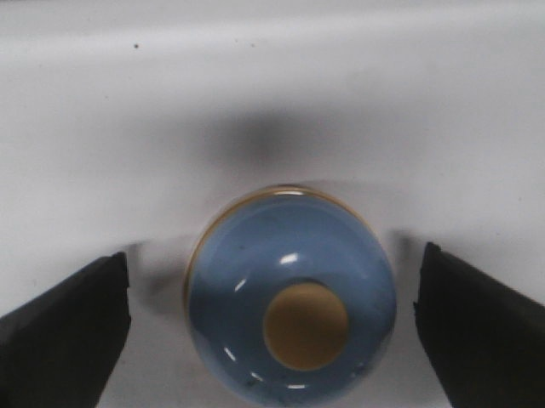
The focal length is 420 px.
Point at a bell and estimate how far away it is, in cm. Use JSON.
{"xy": [289, 297], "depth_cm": 9.9}
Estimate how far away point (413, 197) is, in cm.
14.6
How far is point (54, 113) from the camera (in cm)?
13.6
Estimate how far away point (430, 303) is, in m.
0.099
